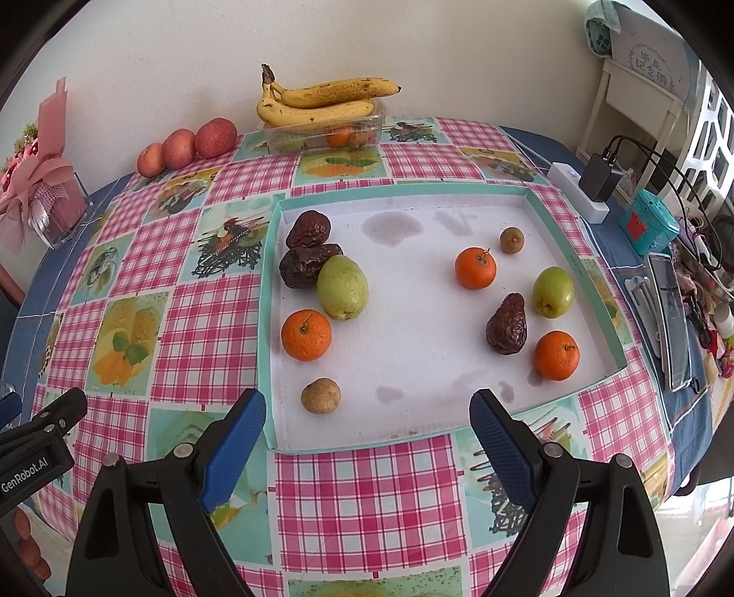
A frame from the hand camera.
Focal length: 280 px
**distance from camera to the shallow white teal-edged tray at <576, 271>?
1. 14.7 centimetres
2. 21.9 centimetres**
2

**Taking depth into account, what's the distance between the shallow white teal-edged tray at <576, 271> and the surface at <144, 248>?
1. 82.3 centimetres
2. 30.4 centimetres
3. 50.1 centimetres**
3

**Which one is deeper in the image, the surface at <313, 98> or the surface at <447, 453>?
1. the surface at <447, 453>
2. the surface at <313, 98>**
2

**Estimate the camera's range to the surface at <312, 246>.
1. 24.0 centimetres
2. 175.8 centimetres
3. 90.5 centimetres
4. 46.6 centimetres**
1

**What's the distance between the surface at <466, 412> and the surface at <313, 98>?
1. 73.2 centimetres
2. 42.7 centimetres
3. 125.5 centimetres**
2

